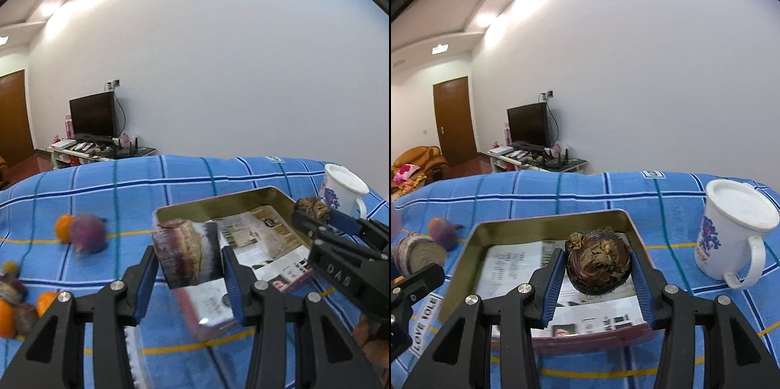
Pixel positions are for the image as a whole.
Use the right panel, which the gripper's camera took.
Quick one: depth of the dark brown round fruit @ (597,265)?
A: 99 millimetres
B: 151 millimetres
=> A
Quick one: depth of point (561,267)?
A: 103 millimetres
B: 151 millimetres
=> A
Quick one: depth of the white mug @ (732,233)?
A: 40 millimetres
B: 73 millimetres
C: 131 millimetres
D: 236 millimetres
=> C
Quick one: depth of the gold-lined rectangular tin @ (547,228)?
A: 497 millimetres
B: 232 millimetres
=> B
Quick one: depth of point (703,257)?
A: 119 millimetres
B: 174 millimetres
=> B
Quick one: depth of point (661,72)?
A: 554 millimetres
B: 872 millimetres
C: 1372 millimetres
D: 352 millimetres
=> B
